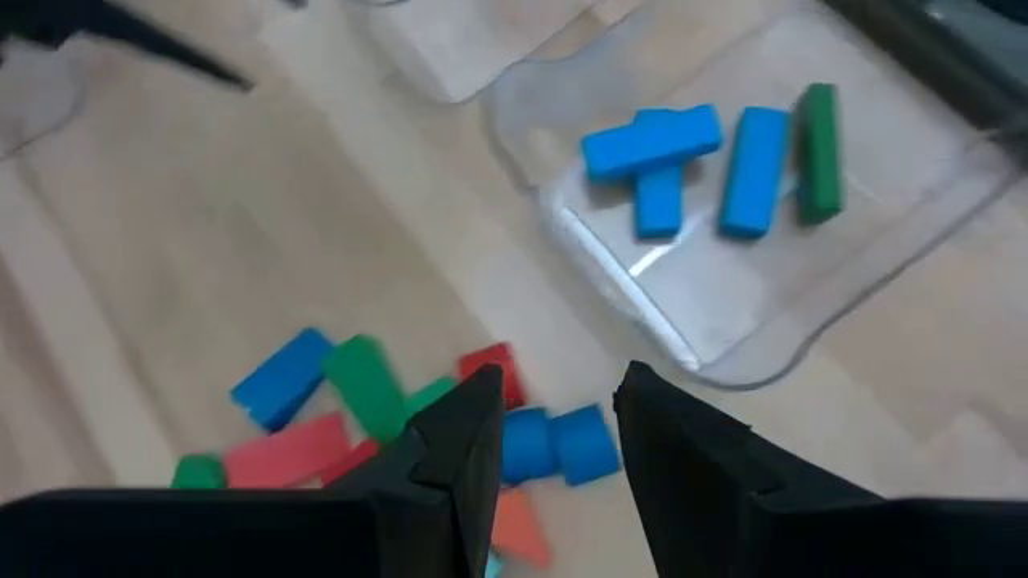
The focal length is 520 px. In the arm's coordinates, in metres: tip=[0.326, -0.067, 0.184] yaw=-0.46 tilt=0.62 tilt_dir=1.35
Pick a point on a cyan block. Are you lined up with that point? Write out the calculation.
Cyan block: pixel (630, 150)
Where the gripper would land if lowered vertically: (591, 404)
Offset right in the picture ≈ 0.026 m
Offset up in the picture ≈ 0.138 m
Picture right, in the arm's axes = (cos(yaw), sin(yaw)) = (cos(-0.46), sin(-0.46)) = (0.896, -0.444)
Picture up, in the arm's axes = (-sin(yaw), cos(yaw)) = (0.444, 0.896)
Move = offset right × picture right + offset up × picture up = 0.026 × (0.896, -0.444) + 0.138 × (0.444, 0.896) = (0.085, 0.112) m
Goal = tip + move = (0.326, -0.067) + (0.085, 0.112) = (0.411, 0.045) m
Length of the move = √(0.085² + 0.112²) = 0.141 m
Lined up (within 0.02 m)? 0.141 ≥ 0.02, so no
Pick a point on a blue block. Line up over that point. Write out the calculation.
Blue block: pixel (762, 134)
Where the gripper would land if lowered vertically: (591, 404)
Offset right in the picture ≈ 0.102 m
Offset up in the picture ≈ 0.151 m
Picture right, in the arm's axes = (cos(yaw), sin(yaw)) = (cos(-0.46), sin(-0.46)) = (0.896, -0.444)
Picture up, in the arm's axes = (-sin(yaw), cos(yaw)) = (0.444, 0.896)
Move = offset right × picture right + offset up × picture up = 0.102 × (0.896, -0.444) + 0.151 × (0.444, 0.896) = (0.158, 0.090) m
Goal = tip + move = (0.326, -0.067) + (0.158, 0.090) = (0.484, 0.023) m
Length of the move = √(0.158² + 0.090²) = 0.182 m
Lined up before moving (within 0.02 m)? 0.182 ≥ 0.02, so no
